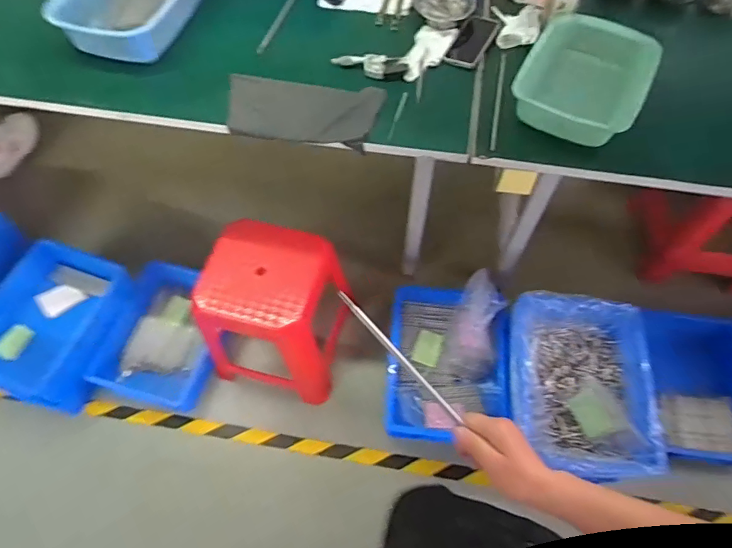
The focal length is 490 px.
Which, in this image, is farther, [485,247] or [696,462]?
[485,247]

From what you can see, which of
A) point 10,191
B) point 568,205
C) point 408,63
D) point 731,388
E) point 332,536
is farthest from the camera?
point 10,191

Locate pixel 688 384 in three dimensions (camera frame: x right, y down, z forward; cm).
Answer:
(87.5, 30.1, 132.3)

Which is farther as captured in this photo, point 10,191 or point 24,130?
point 10,191

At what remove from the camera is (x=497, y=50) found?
3.270 ft

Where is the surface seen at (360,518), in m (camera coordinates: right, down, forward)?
(-0.014, 0.568, 1.129)

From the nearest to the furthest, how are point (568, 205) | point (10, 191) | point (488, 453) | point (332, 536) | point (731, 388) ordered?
point (488, 453) < point (332, 536) < point (731, 388) < point (568, 205) < point (10, 191)

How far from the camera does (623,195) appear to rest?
150.8cm

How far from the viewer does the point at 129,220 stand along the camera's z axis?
6.838ft

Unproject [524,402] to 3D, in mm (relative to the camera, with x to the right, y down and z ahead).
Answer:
(344, 279, 1058)

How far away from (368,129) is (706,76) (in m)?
0.837

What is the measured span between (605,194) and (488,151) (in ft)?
2.817

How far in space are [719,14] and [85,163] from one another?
2.088 meters

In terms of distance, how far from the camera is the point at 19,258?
140.3 cm

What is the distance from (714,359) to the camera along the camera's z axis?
1.295m

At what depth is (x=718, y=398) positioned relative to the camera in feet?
4.255

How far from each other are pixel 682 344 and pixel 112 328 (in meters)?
1.567

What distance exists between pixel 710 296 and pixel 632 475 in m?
0.839

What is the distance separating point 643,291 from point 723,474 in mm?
720

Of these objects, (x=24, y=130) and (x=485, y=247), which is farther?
(x=24, y=130)

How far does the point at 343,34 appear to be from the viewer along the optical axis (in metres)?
1.029

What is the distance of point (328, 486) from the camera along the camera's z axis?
1.152 m

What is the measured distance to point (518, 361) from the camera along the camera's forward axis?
1129 millimetres
